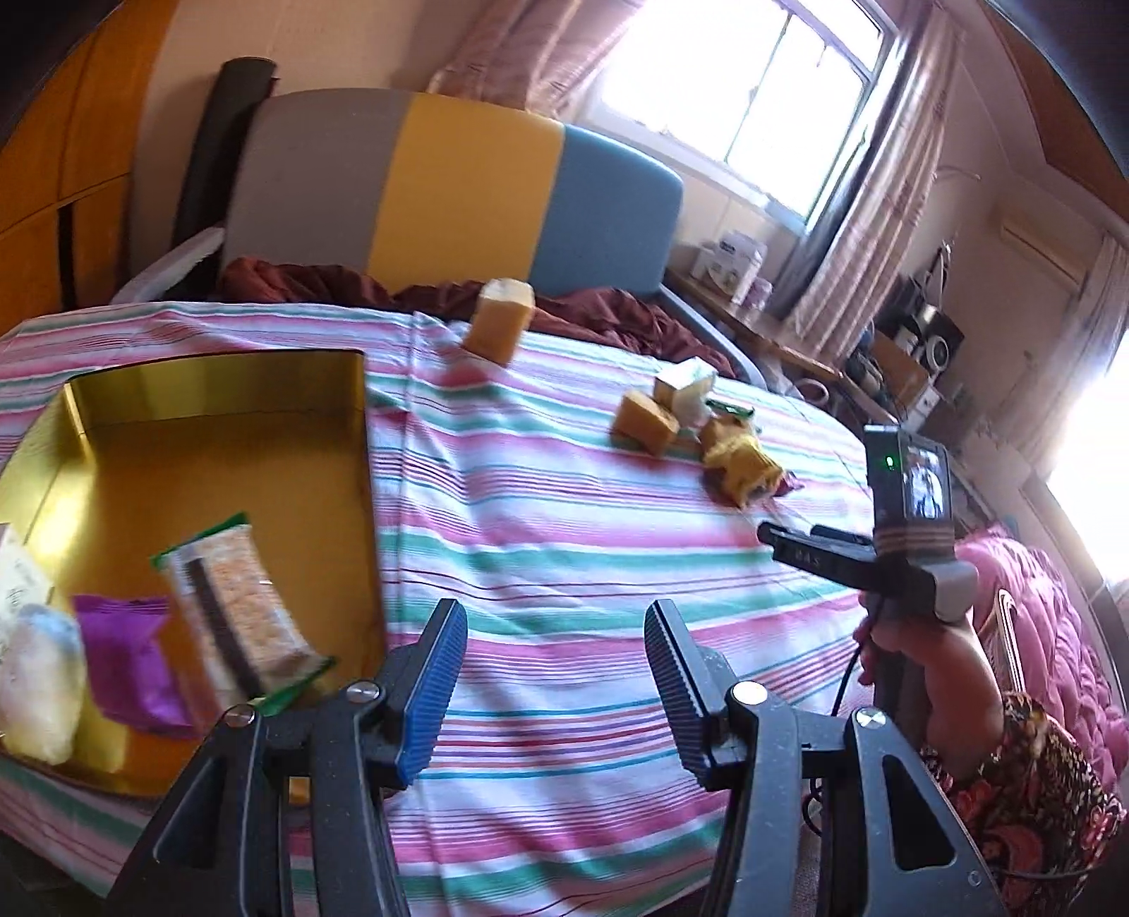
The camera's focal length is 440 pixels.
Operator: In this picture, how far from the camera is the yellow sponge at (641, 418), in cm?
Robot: It's 39.6 cm away.
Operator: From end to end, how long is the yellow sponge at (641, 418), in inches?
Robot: It's about 2.3 in long.
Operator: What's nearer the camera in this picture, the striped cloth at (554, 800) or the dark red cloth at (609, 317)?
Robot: Should be the striped cloth.
